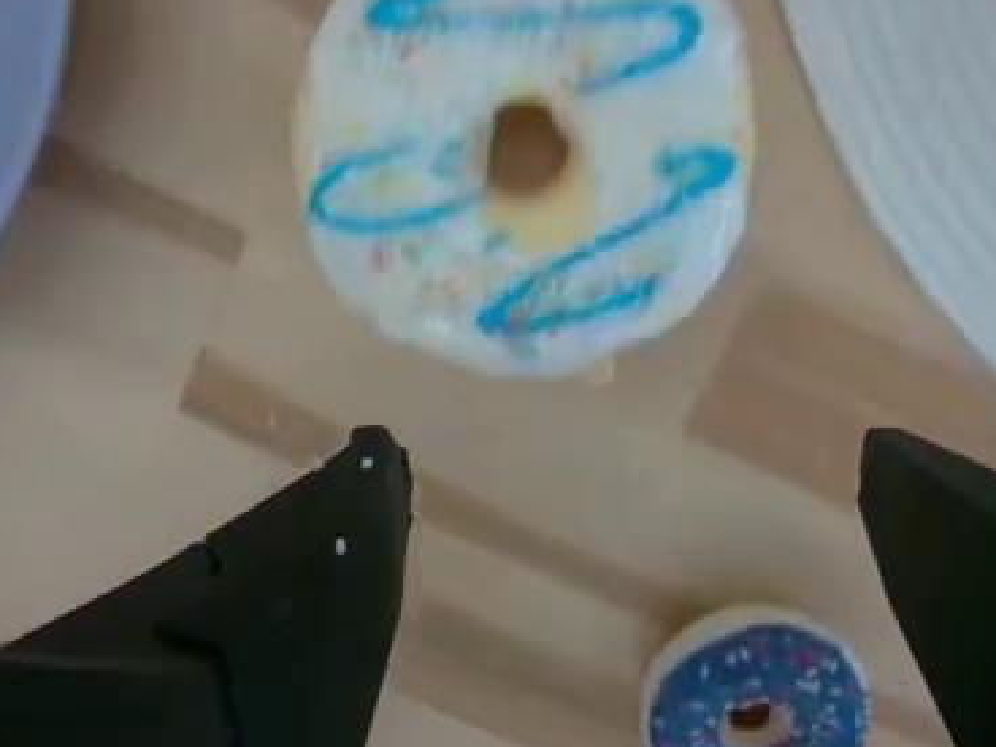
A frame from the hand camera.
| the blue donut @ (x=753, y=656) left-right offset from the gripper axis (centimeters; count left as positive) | -3.2 |
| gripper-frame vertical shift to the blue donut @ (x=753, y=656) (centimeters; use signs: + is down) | +7.8 |
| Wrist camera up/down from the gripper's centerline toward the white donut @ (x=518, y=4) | up |
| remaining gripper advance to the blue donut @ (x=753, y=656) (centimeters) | 5.2 |
